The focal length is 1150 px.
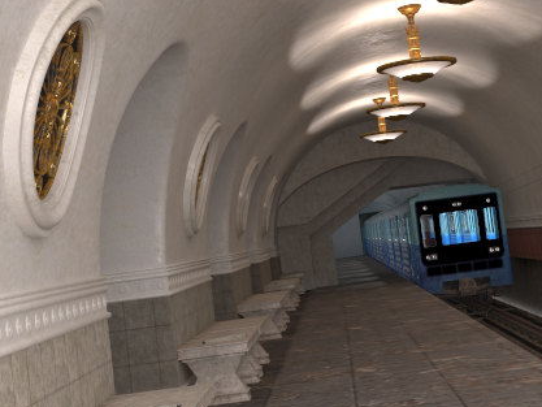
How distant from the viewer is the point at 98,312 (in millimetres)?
7046

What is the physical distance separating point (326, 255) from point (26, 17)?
85.6 feet

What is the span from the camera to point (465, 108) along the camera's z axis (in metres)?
22.8

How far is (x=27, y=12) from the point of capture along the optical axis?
5006mm

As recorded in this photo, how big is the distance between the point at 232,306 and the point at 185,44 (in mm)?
7709

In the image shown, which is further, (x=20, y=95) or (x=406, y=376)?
(x=406, y=376)

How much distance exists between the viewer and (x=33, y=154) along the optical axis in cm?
549

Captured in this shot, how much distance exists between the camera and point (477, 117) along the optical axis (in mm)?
23029

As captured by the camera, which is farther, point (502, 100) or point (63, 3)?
point (502, 100)

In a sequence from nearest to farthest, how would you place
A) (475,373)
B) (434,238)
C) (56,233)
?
(56,233), (475,373), (434,238)

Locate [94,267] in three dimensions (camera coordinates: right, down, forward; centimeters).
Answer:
(-105, 38, 709)

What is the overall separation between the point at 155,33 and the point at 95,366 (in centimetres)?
217

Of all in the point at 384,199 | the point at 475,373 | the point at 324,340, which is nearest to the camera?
the point at 475,373

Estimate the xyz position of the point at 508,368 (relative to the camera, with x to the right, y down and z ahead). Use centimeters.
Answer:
(203, 141, 978)

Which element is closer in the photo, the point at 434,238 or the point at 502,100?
the point at 502,100

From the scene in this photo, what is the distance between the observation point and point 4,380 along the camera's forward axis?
16.5ft

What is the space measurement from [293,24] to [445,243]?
585 inches

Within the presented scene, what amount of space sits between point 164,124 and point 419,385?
3.01 m

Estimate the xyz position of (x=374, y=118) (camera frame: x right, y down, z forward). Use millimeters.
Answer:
(2547, -2070, 28090)

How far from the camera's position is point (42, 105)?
5573mm

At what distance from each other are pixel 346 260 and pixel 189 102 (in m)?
48.0

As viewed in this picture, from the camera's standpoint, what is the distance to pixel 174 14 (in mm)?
7785

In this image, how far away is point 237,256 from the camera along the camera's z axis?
17117mm
